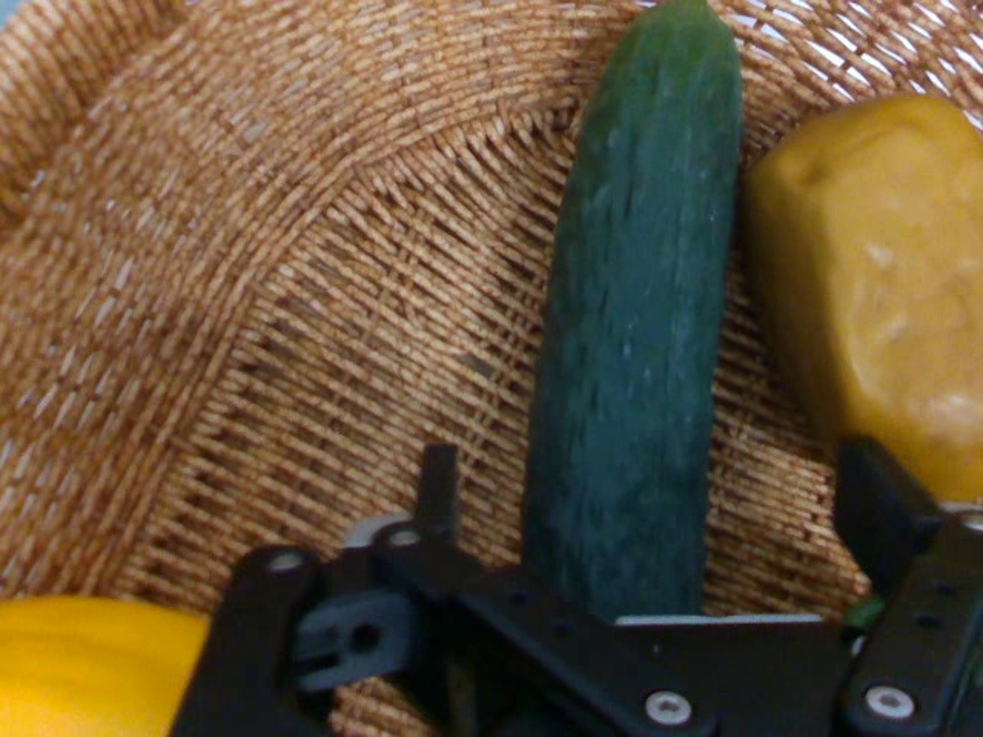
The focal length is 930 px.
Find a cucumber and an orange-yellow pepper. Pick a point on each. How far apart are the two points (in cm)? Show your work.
Cucumber: pixel (647, 338), depth: about 19.3 cm
Orange-yellow pepper: pixel (874, 292), depth: about 19.0 cm
Offset in the image plane: about 4.6 cm
Depth offset = 19.3 - 19.0 = 0.3 cm
Total distance = sqrt(offset in the image plane^2 + depth offset^2) = sqrt(4.6^2 + 0.3^2) = 4.6 cm
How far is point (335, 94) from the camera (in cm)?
22.0
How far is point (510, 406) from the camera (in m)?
0.23
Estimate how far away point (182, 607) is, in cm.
21.4
